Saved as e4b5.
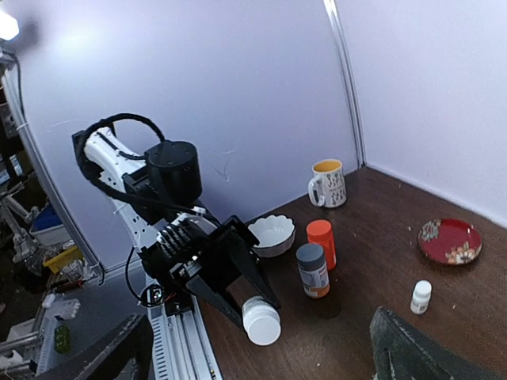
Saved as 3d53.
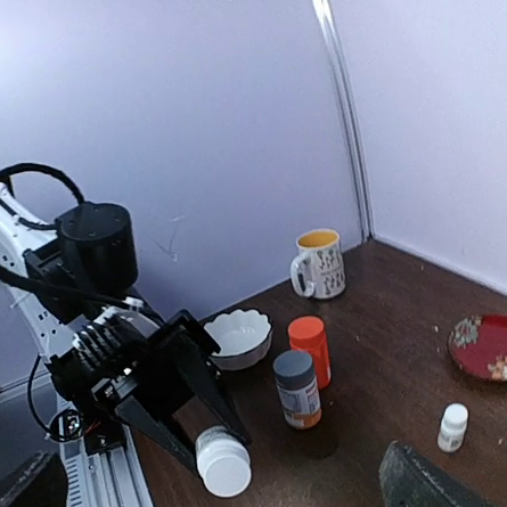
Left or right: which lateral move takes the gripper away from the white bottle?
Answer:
Left.
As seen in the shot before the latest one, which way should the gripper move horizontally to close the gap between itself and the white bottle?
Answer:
Right.
